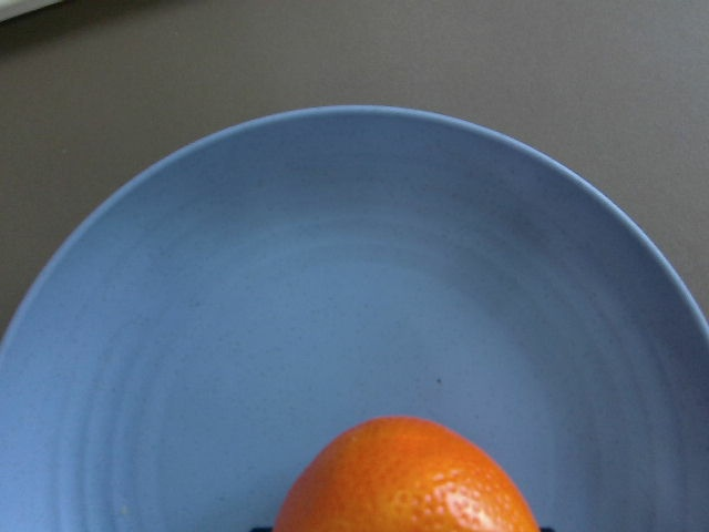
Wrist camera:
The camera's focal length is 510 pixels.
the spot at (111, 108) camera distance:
20 centimeters.
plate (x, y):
(332, 278)
